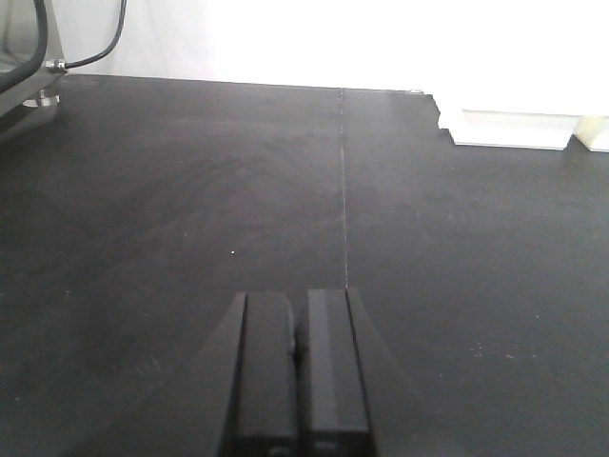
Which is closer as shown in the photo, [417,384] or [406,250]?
[417,384]

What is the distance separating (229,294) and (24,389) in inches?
5.37

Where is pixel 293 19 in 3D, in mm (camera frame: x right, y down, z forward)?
(1, -287, 718)

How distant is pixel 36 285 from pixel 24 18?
454 millimetres

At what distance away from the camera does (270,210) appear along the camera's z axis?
44.1 cm

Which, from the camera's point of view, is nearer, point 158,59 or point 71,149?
point 71,149

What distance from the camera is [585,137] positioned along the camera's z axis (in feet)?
1.883

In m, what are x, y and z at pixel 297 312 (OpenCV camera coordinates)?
(0.003, 0.075, 0.336)

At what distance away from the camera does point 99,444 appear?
0.205 feet

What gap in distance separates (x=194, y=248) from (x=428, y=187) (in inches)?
9.87

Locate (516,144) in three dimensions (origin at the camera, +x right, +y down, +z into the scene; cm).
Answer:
(26.9, -7.7, 56.9)

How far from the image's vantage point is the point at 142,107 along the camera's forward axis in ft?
2.143

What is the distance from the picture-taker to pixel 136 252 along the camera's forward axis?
382 mm

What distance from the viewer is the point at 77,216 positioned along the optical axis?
1.391ft

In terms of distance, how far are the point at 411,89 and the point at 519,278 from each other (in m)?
0.453

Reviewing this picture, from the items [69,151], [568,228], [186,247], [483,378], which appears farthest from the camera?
[69,151]

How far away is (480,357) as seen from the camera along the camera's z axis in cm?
30.2

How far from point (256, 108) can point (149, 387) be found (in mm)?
461

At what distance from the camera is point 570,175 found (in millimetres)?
523

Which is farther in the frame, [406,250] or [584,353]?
[406,250]

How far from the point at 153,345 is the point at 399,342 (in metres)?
0.159

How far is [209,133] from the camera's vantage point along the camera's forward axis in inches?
23.14

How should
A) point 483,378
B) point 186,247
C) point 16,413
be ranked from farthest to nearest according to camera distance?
point 186,247, point 483,378, point 16,413
